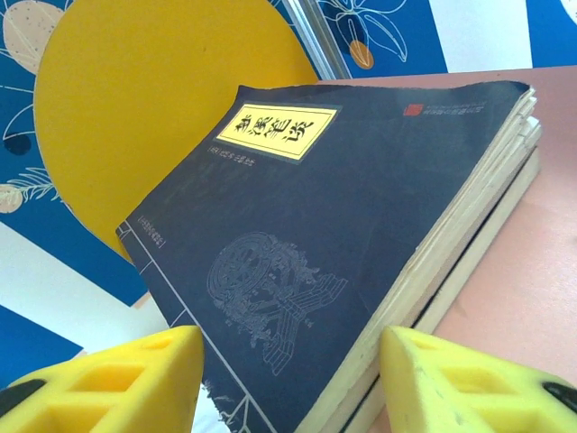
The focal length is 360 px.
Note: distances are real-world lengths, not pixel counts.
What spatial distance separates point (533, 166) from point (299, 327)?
99mm

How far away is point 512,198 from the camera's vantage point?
120 millimetres

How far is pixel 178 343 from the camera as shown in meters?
0.079

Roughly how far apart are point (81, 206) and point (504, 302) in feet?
0.715

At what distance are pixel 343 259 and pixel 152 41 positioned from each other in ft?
0.581

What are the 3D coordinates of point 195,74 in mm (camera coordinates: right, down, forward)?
(-59, -91, 227)

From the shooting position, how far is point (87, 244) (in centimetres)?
65.6

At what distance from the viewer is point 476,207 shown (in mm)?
110

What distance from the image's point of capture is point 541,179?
0.124 metres

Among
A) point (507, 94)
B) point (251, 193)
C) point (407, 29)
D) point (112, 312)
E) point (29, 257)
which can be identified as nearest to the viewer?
point (507, 94)

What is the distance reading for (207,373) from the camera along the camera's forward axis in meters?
0.114

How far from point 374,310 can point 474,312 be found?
0.110 ft

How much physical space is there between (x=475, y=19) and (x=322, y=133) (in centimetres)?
39.0

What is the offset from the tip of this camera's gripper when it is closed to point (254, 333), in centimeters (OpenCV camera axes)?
(-1.2, 0.4, 2.1)

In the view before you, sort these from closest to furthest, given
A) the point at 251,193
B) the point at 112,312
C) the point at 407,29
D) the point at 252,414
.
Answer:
1. the point at 252,414
2. the point at 251,193
3. the point at 407,29
4. the point at 112,312

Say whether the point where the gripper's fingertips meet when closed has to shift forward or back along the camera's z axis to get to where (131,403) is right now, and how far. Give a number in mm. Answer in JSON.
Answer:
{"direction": "back", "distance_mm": 37}

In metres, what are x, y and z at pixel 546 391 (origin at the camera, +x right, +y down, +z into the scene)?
(0.045, 0.030, 0.060)

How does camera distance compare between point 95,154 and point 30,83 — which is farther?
point 30,83

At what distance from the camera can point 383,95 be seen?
15.6 centimetres

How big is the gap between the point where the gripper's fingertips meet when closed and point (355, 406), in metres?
0.025

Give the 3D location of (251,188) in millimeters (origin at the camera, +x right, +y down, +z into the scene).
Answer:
(-17, -14, 171)

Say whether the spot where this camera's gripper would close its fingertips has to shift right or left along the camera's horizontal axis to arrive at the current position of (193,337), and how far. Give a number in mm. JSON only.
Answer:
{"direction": "left", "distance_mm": 24}

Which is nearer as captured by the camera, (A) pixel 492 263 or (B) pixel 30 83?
(A) pixel 492 263

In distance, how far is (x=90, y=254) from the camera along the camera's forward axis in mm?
664

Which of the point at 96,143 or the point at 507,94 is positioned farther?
the point at 96,143

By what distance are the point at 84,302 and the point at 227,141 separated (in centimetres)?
63.7

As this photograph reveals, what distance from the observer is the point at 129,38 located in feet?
0.656
